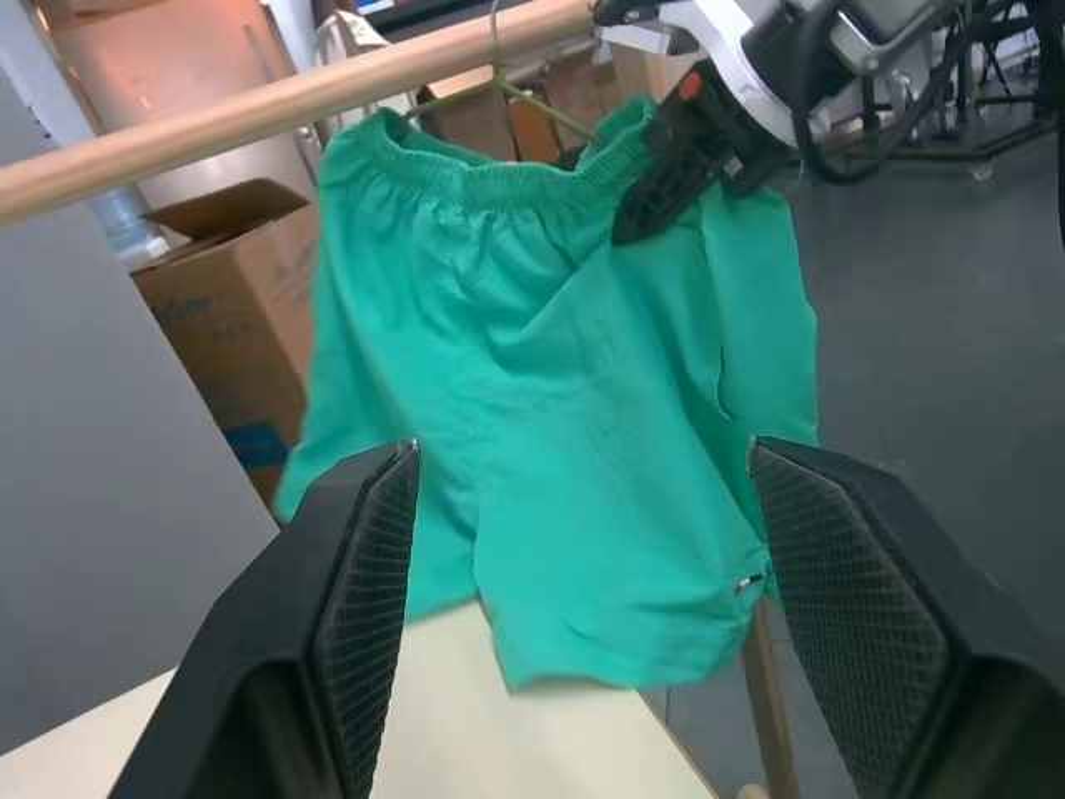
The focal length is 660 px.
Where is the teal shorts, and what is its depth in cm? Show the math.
Pixel: (566, 382)
Edges: (546, 165), (546, 679)
Apparent size = 679 - 165 = 514 px
Actual size ≈ 28.8 cm
Distance = focal length * actual size / apparent size = 660 * 28.8 / 514 = 37.0 cm
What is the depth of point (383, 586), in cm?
8.2
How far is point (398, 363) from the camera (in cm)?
41.1
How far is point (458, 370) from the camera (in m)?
0.41
